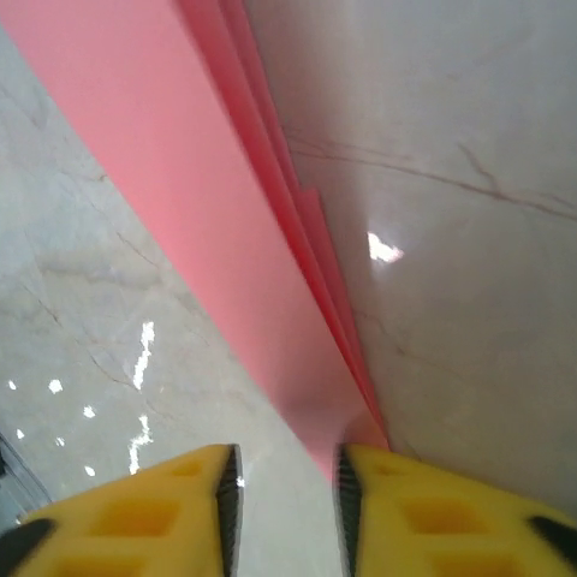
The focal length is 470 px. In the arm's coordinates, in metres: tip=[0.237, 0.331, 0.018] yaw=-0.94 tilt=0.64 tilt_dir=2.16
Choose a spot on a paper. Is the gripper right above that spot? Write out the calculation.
Paper: pixel (204, 216)
Spot straight below the gripper: (304, 452)
Offset right in the image ≈ -0.017 m
Offset up in the image ≈ 0.048 m
Image right, in the arm's axes = (cos(yaw), sin(yaw)) = (cos(-0.94), sin(-0.94)) = (0.590, -0.808)
Image up, in the arm's axes = (-sin(yaw), cos(yaw)) = (0.808, 0.590)
Move = offset right × image right + offset up × image up = -0.017 × (0.590, -0.808) + 0.048 × (0.808, 0.590) = (0.029, 0.042) m
Goal = tip + move = (0.237, 0.331) + (0.029, 0.042) = (0.266, 0.373) m
Length of the move = √(0.029² + 0.042²) = 0.051 m
Lined up (within 0.02 m)? 0.051 ≥ 0.02, so no
